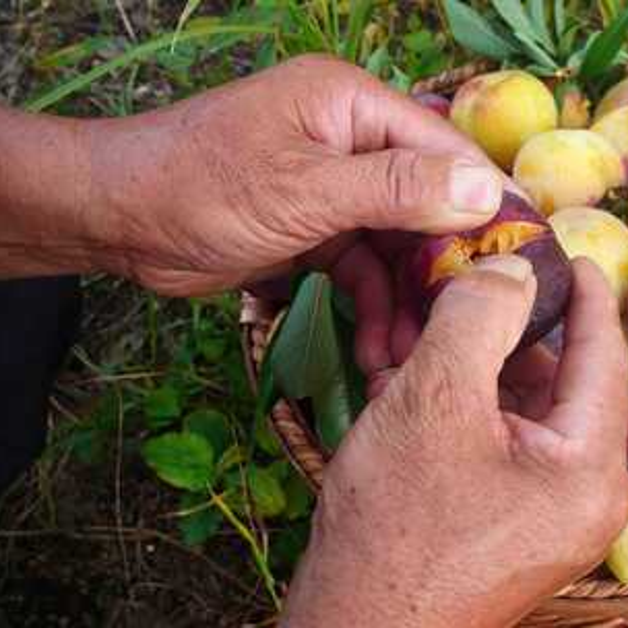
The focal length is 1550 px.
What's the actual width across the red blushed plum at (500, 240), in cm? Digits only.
5.5

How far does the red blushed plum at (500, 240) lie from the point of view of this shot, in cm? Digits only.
56.3

